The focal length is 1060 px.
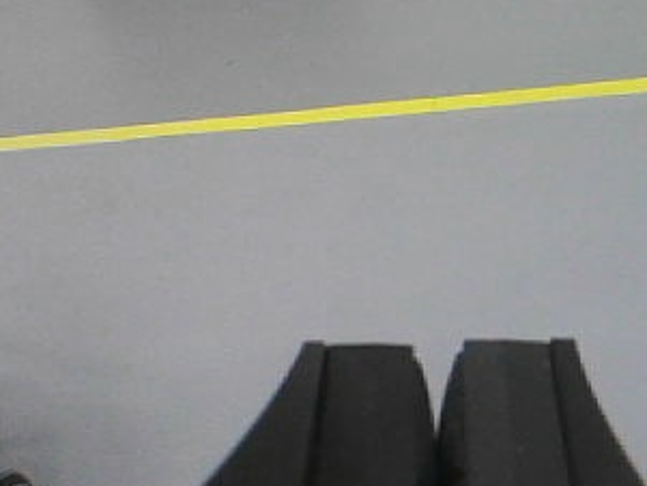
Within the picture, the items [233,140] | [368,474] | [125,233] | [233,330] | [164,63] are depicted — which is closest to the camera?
[368,474]

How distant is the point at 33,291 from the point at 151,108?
0.58 m

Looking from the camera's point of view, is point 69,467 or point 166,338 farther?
point 166,338

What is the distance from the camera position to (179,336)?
157.7 cm

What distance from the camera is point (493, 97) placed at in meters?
1.98

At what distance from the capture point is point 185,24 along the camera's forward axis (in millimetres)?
2505

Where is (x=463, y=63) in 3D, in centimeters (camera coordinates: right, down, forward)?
(27.9, -36.2, 211.5)

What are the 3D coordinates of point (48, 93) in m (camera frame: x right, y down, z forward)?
(-0.581, -0.321, 2.326)

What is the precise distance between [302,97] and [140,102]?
34.3 cm

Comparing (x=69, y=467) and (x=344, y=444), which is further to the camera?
(x=69, y=467)

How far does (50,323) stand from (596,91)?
1.03 metres

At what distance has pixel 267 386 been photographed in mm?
1438

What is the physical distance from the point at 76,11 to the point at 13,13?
0.562 ft

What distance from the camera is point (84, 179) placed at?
2.00 m

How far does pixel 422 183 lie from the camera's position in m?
1.78

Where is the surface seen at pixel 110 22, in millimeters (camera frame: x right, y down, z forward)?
(-509, -531, 2592)

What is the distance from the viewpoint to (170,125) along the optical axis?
210.9 centimetres

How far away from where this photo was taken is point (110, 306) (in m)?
1.67

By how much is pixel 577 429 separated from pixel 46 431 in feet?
4.69

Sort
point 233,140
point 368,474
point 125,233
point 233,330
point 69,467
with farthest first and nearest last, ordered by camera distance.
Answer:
point 233,140
point 125,233
point 233,330
point 69,467
point 368,474

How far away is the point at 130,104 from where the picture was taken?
2211mm

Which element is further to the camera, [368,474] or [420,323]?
[420,323]

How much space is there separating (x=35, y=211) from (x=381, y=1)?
3.097 feet
